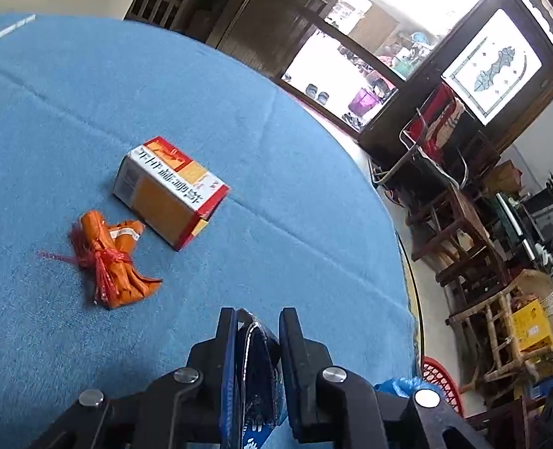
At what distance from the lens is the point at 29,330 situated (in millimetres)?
136

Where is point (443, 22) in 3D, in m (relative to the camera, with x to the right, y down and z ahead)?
(1.501, -1.790, 1.972)

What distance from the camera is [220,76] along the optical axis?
50.4 centimetres

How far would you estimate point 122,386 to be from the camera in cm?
15.3

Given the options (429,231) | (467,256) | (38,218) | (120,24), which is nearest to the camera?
(38,218)

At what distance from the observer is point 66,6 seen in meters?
0.439

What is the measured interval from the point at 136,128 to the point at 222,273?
190 mm

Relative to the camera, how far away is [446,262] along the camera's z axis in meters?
2.207

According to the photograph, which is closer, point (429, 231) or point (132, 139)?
point (132, 139)

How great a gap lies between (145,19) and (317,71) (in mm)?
1647

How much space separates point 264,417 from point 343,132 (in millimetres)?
2862

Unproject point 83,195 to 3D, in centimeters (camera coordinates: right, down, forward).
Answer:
(-15.9, -2.6, 21.7)

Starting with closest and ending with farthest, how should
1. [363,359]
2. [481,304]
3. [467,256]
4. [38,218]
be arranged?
[38,218], [363,359], [481,304], [467,256]

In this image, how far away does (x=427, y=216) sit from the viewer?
2.083 m

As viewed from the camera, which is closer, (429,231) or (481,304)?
(481,304)

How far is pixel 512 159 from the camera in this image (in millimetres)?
2342

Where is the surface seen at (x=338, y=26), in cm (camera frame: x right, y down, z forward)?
(56.9, -172.2, 222.7)

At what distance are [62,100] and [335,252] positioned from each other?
0.369 metres

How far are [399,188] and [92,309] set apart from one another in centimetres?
269.6

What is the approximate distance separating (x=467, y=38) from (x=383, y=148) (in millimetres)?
1344

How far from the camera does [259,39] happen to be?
6.100ft

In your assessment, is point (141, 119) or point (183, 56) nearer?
point (141, 119)

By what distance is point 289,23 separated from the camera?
1.884 m
